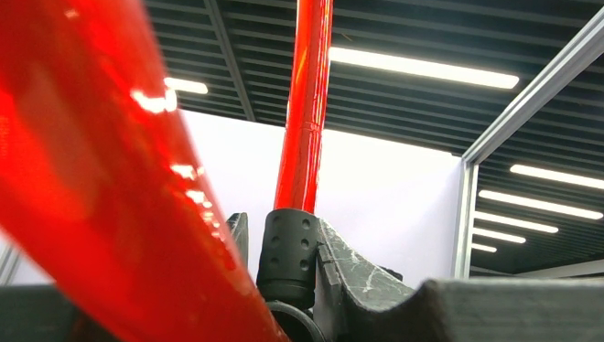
Measured in 3D, the distance from point x=191, y=27 to point x=456, y=100 is 6 feet.
Relative to the camera, point x=540, y=188 sits at a depth of 12 feet.
Taking depth into account, point x=540, y=188 and point x=554, y=18 are 7 feet apart.
Of point x=551, y=45 and point x=456, y=100, the camera is closer to point x=551, y=45.
Between point x=303, y=325 and point x=554, y=18, the lens is nearest to point x=303, y=325.
In the depth comparison of point x=191, y=27 and point x=329, y=186, the closer one is point x=329, y=186.
